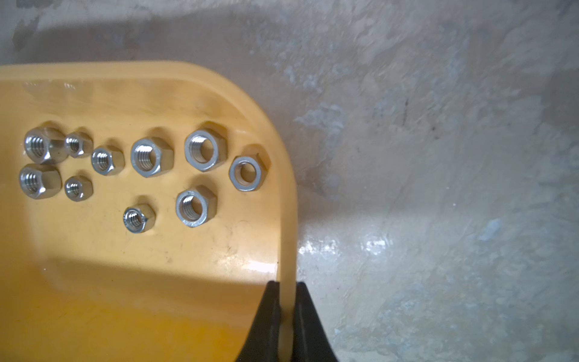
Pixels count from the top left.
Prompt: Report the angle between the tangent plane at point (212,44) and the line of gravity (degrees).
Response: 90 deg

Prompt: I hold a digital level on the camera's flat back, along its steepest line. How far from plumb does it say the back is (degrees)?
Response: 77 deg

